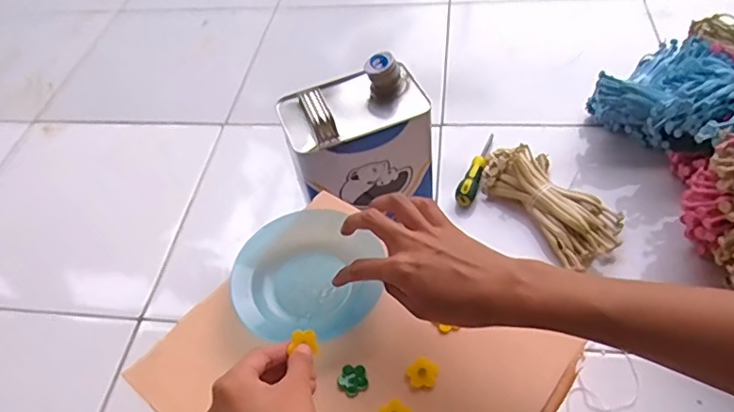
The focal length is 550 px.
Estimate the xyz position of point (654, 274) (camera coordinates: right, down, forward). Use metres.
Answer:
(0.405, 0.096, 0.768)

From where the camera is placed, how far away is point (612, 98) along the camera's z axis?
0.786 metres

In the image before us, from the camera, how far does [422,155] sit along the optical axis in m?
0.666

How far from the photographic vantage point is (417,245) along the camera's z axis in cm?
39.0

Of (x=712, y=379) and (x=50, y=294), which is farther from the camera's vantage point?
(x=50, y=294)

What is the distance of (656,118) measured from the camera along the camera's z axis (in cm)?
75.1

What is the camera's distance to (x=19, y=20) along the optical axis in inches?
49.92

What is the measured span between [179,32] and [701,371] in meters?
1.142

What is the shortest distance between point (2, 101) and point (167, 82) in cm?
33.1

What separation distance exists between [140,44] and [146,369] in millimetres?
916

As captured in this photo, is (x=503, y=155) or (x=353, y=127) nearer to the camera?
(x=353, y=127)

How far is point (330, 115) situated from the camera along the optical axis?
601 mm

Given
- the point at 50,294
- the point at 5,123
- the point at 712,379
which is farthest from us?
the point at 5,123

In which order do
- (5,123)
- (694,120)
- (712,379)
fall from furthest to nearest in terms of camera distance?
(5,123) > (694,120) > (712,379)

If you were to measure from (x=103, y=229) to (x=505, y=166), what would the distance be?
0.697m

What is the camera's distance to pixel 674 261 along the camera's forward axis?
73.8cm

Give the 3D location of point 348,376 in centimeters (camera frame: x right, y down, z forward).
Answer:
(-1.4, 13.1, 41.9)

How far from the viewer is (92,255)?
3.115 ft

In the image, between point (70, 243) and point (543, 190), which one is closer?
point (543, 190)

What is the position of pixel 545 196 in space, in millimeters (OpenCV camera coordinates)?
(247, -14, 756)

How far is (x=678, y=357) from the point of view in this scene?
1.013 feet

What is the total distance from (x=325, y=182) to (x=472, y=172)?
0.911 ft

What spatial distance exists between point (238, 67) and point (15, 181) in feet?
1.493
